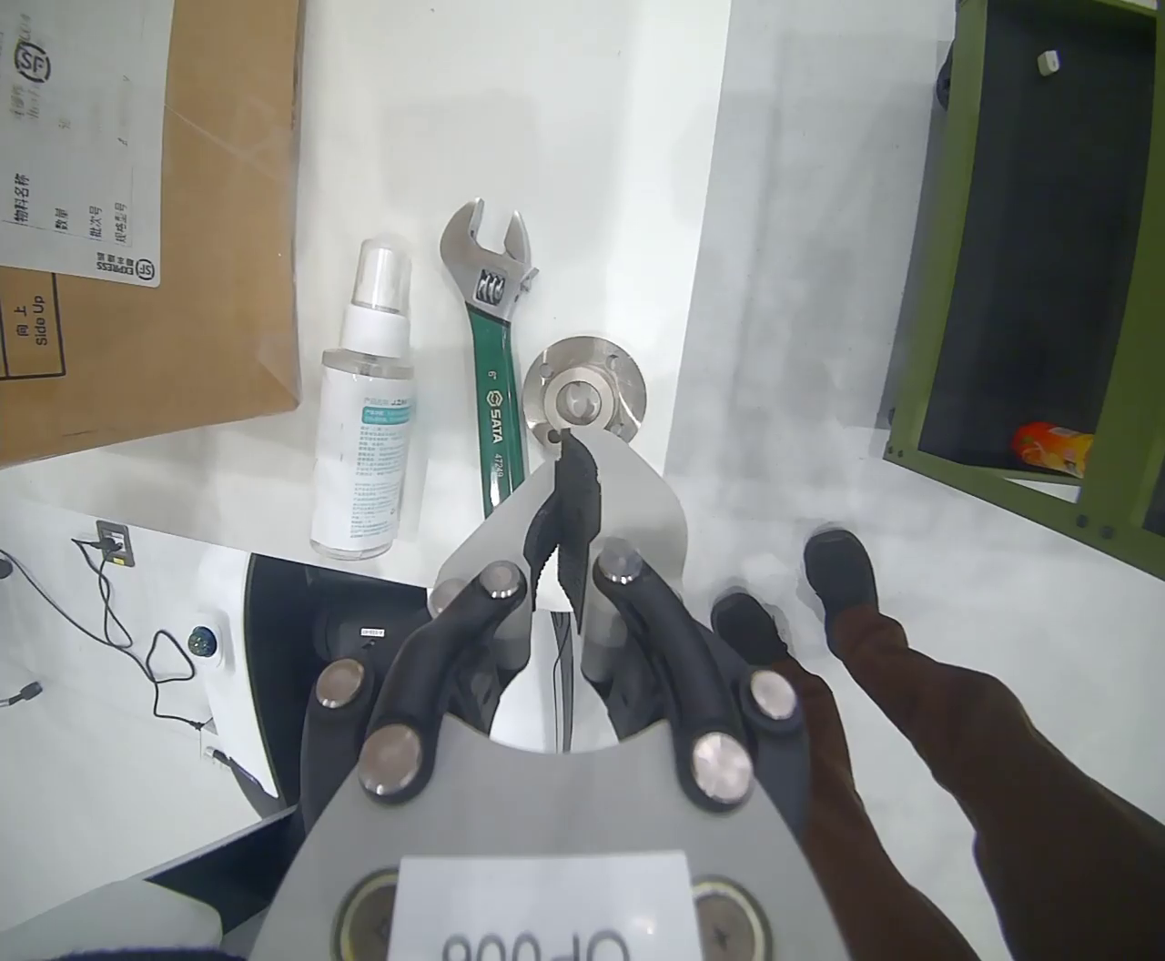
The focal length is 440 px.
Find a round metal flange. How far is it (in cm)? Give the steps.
Pixel: (582, 399)
Edges: (522, 394), (644, 385)
Apparent span = √((644 − 522)² + (394 − 385)²) = 122 px
Physical span ≈ 5.6 cm
Distance = focal length × physical span ÷ apparent span = 440 × 5.6 ÷ 122 = 20.2 cm
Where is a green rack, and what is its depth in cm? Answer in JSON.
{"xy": [948, 274], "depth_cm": 55.6}
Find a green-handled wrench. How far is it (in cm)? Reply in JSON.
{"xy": [493, 363], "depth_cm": 19.9}
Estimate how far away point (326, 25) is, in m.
0.18
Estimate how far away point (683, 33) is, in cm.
16.0
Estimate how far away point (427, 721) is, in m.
0.06
